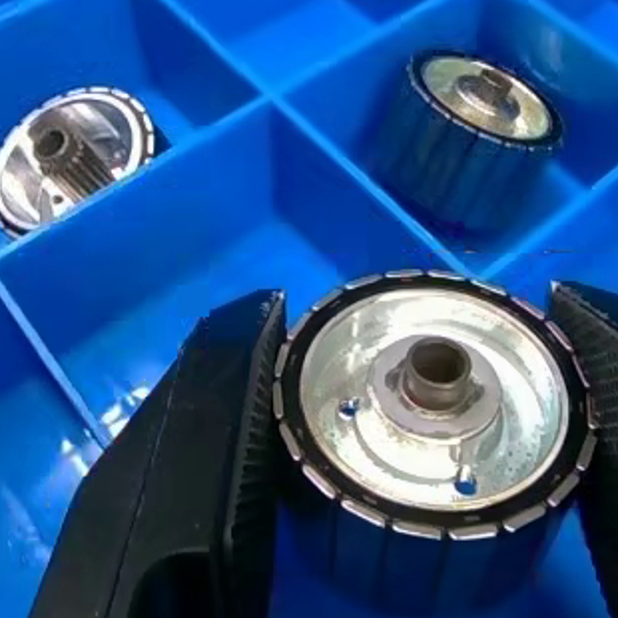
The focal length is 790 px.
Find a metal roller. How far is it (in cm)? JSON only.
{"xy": [431, 431], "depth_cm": 8.0}
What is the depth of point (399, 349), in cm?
8.6
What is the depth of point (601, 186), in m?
0.130
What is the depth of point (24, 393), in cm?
13.3
